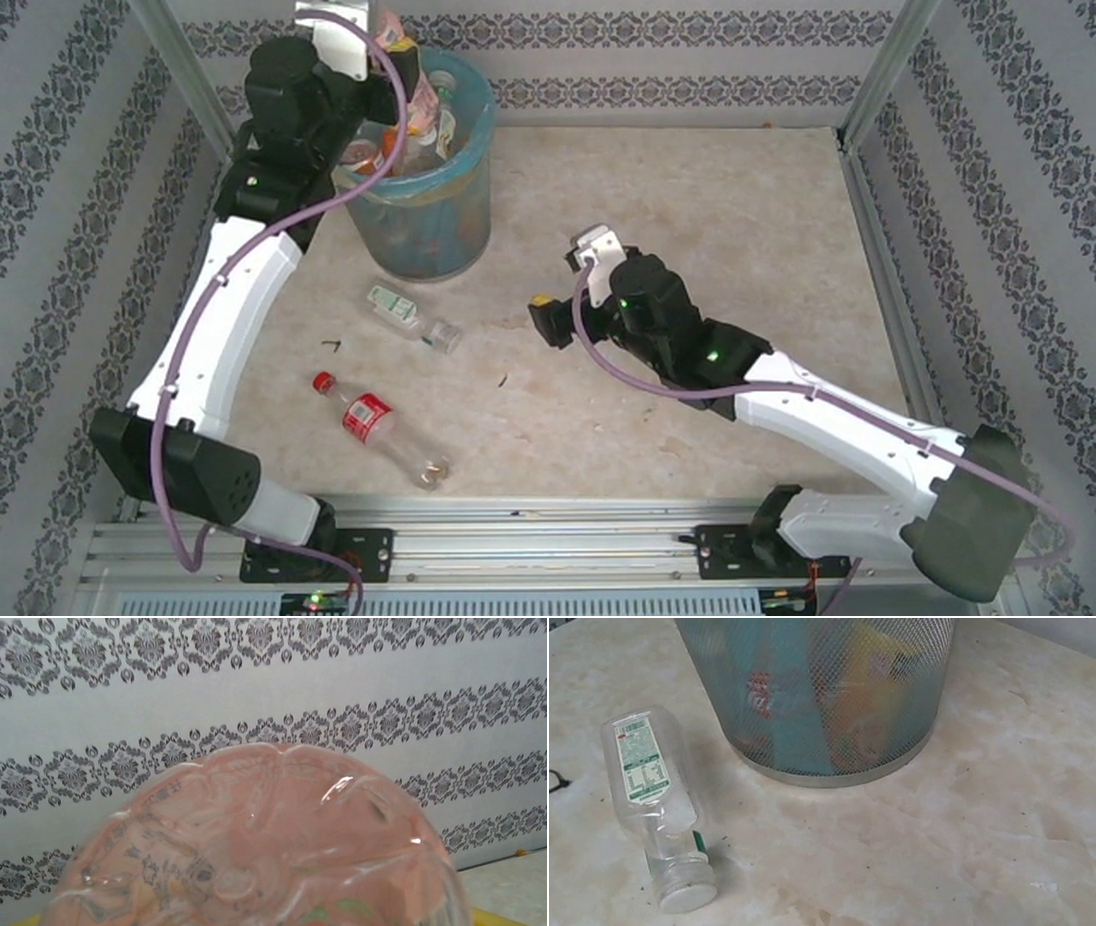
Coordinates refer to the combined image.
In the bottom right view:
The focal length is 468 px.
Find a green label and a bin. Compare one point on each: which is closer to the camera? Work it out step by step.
Green label: at (642, 758), depth ≈ 34.7 cm
Bin: at (818, 643), depth ≈ 28.4 cm
Comparison: 28.4 < 34.7
Closer: bin
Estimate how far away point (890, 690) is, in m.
0.339
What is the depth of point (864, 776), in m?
0.404
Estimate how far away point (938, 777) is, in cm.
42.0
